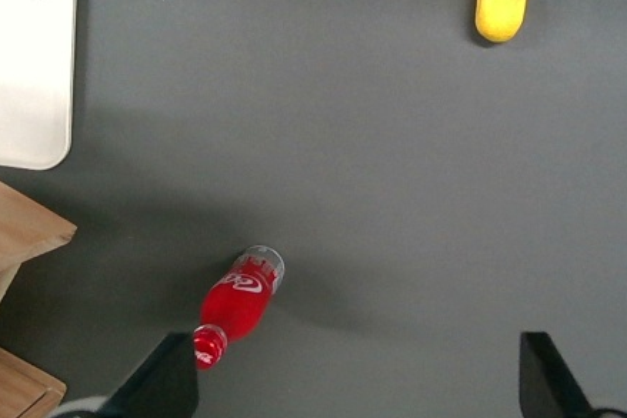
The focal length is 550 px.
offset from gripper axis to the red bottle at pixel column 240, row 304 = Left 119 mm, down 118 mm.
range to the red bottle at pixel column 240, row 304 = 477 mm.
